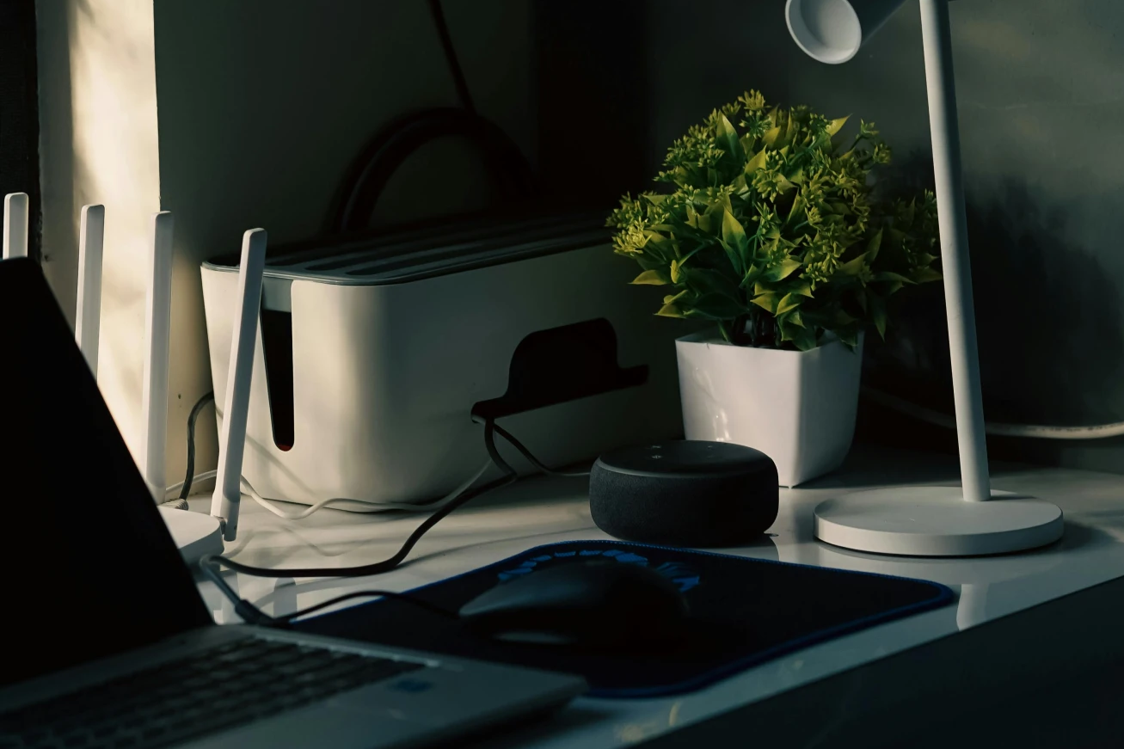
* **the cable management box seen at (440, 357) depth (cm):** 193
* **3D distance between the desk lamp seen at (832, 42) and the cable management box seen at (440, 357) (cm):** 32
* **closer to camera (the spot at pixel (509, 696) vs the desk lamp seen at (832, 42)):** spot at pixel (509, 696)
